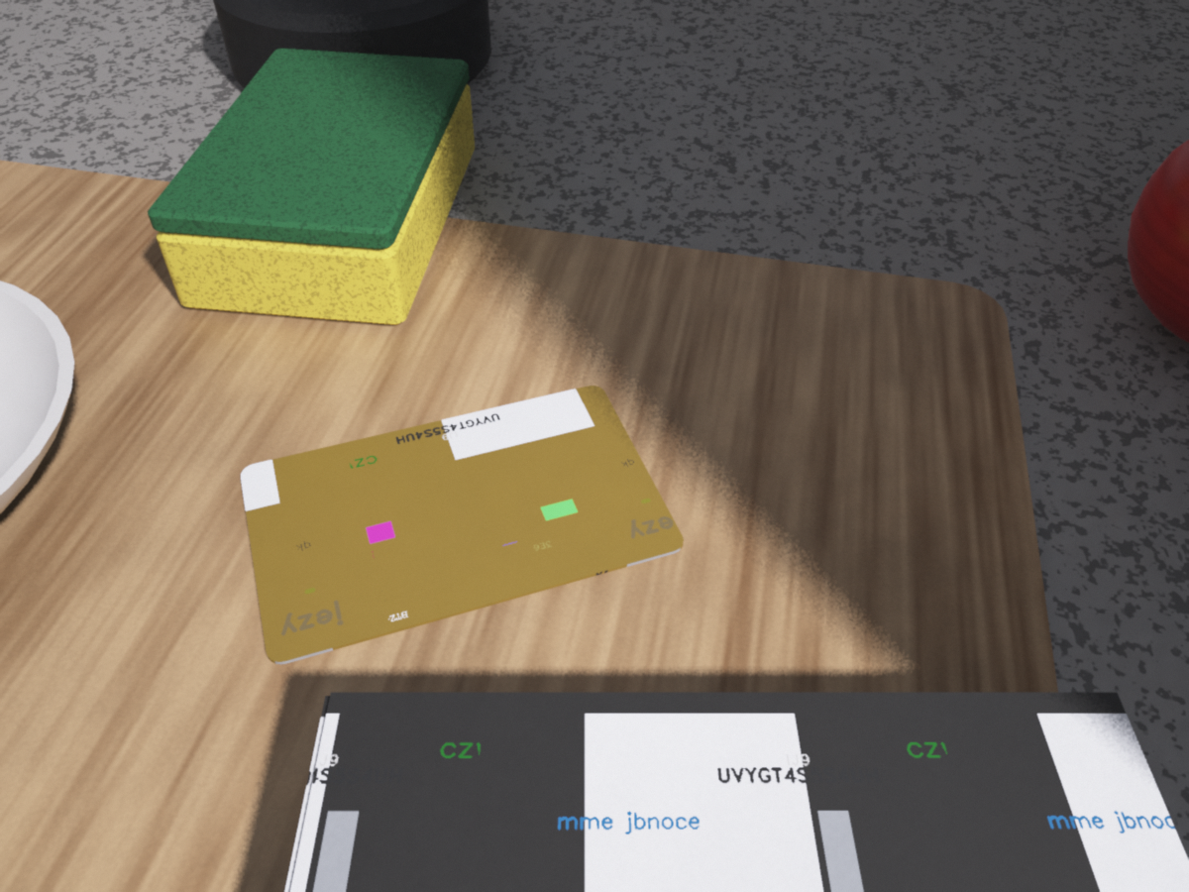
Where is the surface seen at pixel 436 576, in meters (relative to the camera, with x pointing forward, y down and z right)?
(0.198, 0.026, -0.032)

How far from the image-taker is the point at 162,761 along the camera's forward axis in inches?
6.73

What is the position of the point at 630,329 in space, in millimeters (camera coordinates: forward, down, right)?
(256, -30, 9)

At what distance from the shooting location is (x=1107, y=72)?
0.365 m

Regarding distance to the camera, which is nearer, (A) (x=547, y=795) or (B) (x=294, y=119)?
(A) (x=547, y=795)

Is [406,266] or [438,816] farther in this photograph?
[406,266]

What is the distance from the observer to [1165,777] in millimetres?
172

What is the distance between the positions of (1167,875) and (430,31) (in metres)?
0.301

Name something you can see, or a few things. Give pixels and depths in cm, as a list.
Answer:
- sponge (320,187): 24.6 cm

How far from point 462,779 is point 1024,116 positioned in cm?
30.9

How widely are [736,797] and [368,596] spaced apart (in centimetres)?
8.9

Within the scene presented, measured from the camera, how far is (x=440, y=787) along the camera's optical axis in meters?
0.137

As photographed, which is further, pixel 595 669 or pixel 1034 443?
pixel 1034 443

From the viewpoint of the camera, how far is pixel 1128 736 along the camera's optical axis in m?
0.144

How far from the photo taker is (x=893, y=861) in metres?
0.131

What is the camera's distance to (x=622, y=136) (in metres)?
0.328

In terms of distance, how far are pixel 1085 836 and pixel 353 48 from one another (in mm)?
293

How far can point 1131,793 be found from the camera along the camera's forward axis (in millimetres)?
138
